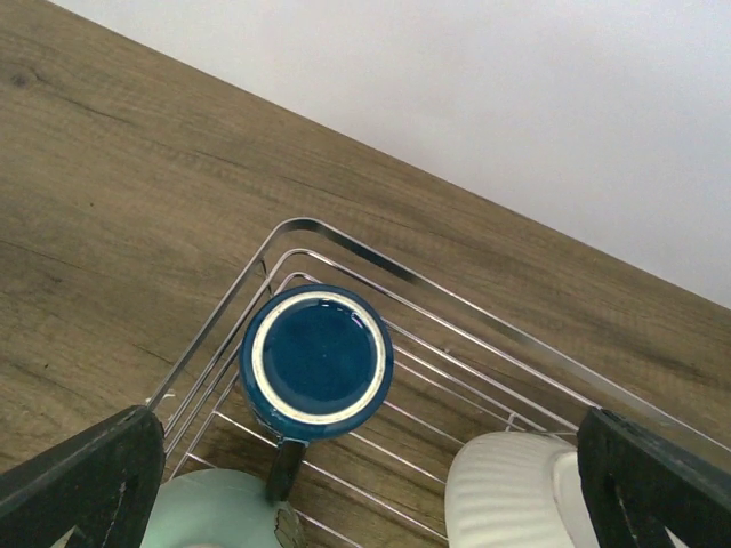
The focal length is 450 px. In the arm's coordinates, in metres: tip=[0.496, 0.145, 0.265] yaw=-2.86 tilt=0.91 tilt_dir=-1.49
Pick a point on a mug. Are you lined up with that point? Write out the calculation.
Mug: pixel (315, 356)
Spot straight below the gripper: (295, 465)
Gap right in the picture ≈ 0.005 m
Gap up in the picture ≈ 0.052 m
Picture right, in the arm's axes = (cos(yaw), sin(yaw)) = (cos(-2.86), sin(-2.86)) = (-0.961, -0.278)
Picture up, in the arm's axes = (-sin(yaw), cos(yaw)) = (0.278, -0.961)
Move = gap right · picture right + gap up · picture up = 0.005 · (-0.961, -0.278) + 0.052 · (0.278, -0.961) = (0.010, -0.051) m
Goal = tip + move = (0.496, 0.145) + (0.010, -0.051) = (0.506, 0.094) m
Length of the move = √(0.010² + (-0.051)²) = 0.052 m
Lined up (within 0.02 m)? 0.052 ≥ 0.02, so no
